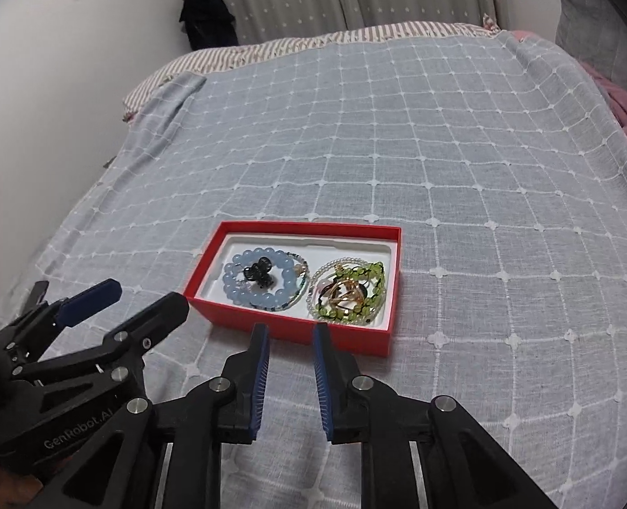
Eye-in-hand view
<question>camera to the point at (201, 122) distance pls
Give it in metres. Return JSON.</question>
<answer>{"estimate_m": 0.72}</answer>
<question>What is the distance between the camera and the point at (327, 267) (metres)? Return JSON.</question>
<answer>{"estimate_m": 0.23}</answer>
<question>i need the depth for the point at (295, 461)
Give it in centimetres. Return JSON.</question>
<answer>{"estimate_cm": 16}</answer>
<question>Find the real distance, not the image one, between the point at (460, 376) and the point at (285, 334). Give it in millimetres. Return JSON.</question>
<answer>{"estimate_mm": 151}</answer>
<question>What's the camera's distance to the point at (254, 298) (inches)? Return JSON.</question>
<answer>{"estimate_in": 9}</answer>
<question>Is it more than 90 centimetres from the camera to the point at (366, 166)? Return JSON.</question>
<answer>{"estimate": false}</answer>
